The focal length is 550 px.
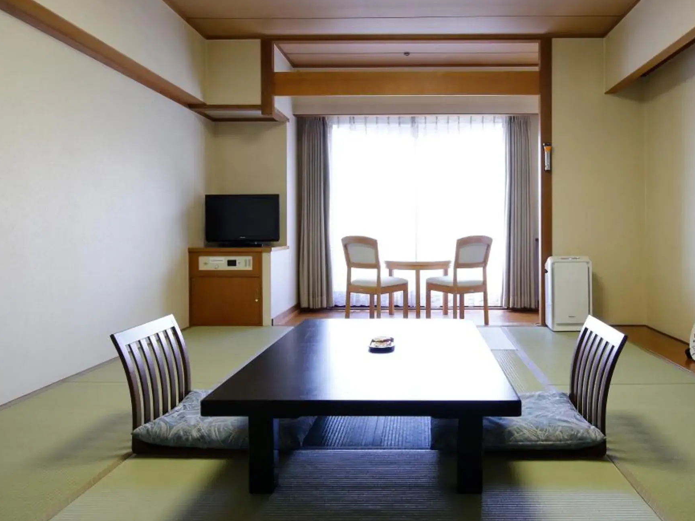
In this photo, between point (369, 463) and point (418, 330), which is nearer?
point (369, 463)

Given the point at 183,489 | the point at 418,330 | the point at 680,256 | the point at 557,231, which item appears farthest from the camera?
the point at 557,231

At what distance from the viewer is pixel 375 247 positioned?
5.78m

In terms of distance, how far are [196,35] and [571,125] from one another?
355 cm

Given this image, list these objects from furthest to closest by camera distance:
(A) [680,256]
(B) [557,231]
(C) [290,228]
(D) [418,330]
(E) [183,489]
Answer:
(C) [290,228], (B) [557,231], (A) [680,256], (D) [418,330], (E) [183,489]

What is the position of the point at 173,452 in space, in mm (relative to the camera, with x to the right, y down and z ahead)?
(-677, 761, 2341)

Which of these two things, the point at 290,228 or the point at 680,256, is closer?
the point at 680,256

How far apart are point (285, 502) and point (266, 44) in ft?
14.6

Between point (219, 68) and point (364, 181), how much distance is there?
7.44 ft

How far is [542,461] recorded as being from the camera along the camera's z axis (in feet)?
6.91

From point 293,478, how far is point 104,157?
9.42 ft

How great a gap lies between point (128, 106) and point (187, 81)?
75 cm

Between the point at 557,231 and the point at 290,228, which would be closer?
the point at 557,231

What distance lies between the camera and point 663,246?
4.47 meters

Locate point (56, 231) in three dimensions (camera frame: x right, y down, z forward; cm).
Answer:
(-171, -18, 352)

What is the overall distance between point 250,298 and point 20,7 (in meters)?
2.97

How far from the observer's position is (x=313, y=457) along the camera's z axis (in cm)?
224

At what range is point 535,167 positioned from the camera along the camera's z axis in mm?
6535

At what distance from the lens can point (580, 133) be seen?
4.88 m

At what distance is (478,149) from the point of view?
6.67 m

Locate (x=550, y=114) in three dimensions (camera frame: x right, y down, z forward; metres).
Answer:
(1.90, -1.37, 4.90)

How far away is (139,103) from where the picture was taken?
450cm

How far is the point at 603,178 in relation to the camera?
4871mm
